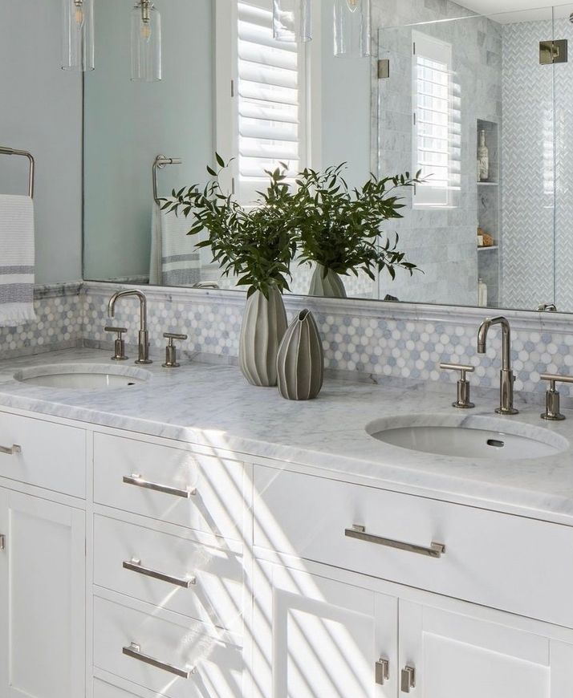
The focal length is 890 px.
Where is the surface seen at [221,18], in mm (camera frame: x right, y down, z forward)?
(-185, -935, 2499)

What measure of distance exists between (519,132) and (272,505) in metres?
1.00

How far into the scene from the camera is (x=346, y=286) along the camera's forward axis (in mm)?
2318

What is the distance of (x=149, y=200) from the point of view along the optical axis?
8.94ft

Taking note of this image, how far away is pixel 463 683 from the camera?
58.1 inches

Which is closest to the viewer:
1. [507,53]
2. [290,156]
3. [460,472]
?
[460,472]

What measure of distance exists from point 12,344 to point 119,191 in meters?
0.58

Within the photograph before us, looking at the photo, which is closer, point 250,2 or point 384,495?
point 384,495

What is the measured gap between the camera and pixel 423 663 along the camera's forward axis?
1.52m

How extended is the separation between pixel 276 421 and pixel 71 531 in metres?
0.58

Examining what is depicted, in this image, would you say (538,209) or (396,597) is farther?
(538,209)

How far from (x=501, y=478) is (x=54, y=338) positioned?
1.80m

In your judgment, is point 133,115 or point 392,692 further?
point 133,115

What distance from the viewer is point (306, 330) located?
6.86 ft

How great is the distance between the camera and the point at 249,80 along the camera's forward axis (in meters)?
2.46

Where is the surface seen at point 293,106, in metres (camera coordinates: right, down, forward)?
(0.02, -0.65, 2.36)

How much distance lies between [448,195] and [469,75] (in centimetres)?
28

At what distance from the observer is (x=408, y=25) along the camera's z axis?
212 cm

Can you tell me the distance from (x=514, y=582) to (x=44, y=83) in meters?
2.14

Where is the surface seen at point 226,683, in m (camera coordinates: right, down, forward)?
(-0.12, 0.67, 1.81)

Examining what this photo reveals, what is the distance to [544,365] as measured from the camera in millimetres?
1998

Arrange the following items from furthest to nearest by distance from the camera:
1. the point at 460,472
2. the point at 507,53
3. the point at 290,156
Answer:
1. the point at 290,156
2. the point at 507,53
3. the point at 460,472

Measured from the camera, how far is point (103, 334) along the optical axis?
288 cm
